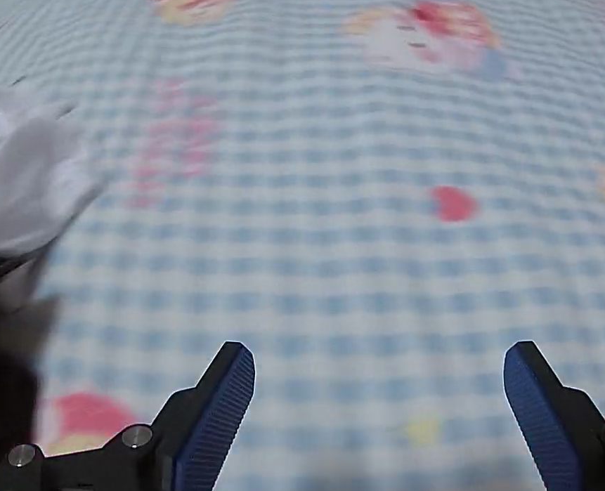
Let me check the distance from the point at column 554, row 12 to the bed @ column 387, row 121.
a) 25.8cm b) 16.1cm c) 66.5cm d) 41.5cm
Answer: d)
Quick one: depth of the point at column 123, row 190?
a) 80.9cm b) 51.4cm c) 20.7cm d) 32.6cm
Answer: d)
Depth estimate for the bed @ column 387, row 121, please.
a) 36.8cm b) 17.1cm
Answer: a)
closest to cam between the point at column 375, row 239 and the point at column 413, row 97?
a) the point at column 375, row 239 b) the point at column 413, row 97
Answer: a)
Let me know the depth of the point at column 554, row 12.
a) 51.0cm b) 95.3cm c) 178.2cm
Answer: a)
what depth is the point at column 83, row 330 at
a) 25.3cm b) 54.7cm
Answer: a)
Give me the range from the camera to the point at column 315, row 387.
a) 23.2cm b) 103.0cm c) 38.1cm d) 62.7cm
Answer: a)
